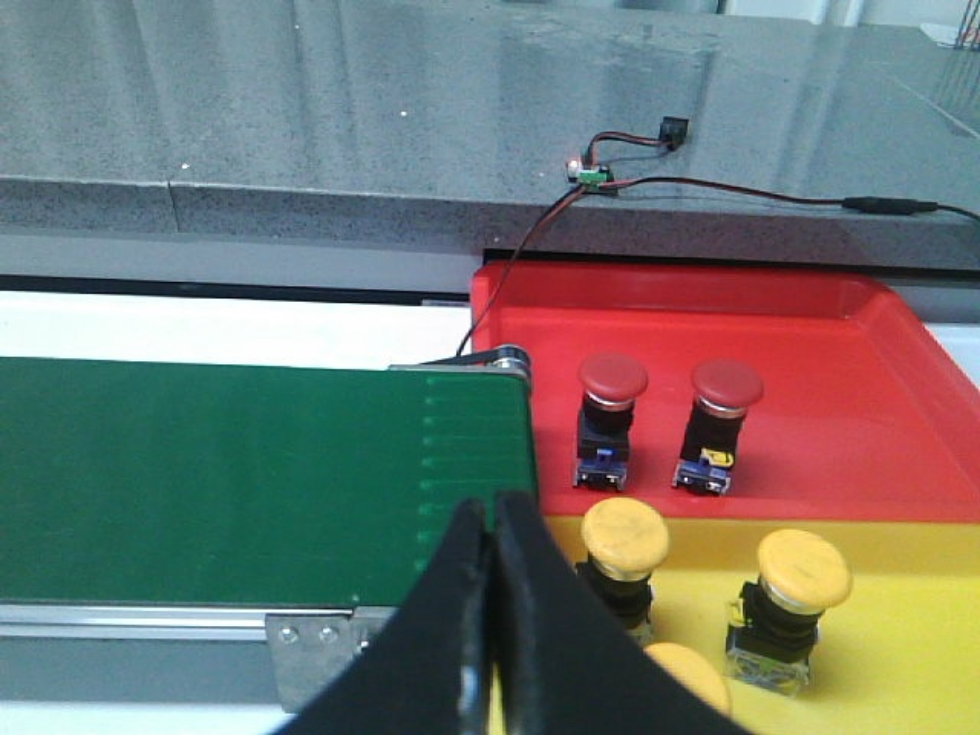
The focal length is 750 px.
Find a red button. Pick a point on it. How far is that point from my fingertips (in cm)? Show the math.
Where the fingertips would meet: at (504, 557), depth: about 11.7 cm
Red button: at (610, 375), depth: about 40.8 cm
Ahead = object depth - fingertip depth = 40.8 - 11.7 = 29.1 cm
Right of the fingertips: about 6.5 cm
Down from the fingertips: about -1.8 cm
Straight-line distance = sqrt(ahead^2 + right^2 + down^2) = sqrt(29.1^2 + 6.5^2 + (-1.8)^2) = 29.9 cm
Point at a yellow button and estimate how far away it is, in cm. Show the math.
Position in the image: (623, 535)
Edge pixels: (603, 501), (649, 571)
Apparent size = sqrt((649 - 603)^2 + (571 - 501)^2) = 84 px
True size: about 3.6 cm
Distance from the camera = focal length * true size / apparent size = 750 * 3.6 / 84 = 32.1 cm
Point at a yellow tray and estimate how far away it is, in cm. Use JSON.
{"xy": [896, 654], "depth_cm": 36.9}
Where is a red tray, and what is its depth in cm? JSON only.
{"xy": [862, 432], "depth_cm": 50.2}
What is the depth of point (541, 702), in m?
0.07
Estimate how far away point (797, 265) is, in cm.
58.9
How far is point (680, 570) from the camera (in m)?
0.40
